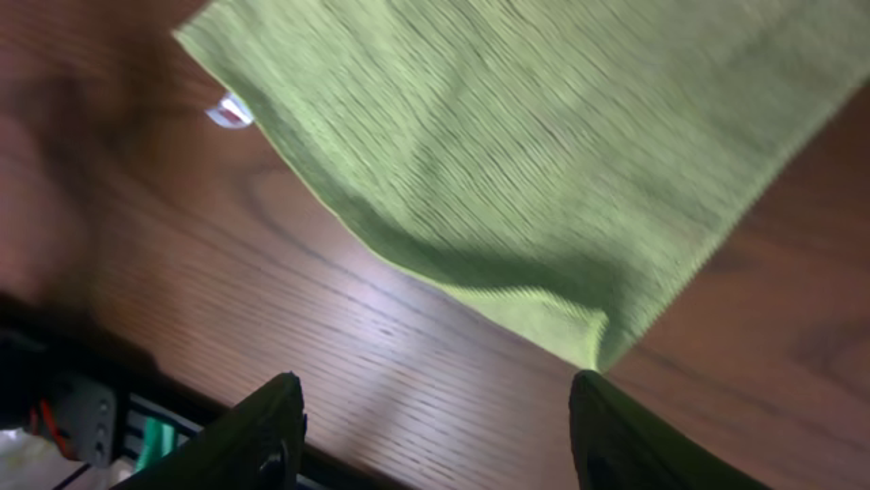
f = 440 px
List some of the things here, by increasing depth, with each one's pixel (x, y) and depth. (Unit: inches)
green cloth: [562, 170], 9.1 in
green cloth: [159, 438], 12.1 in

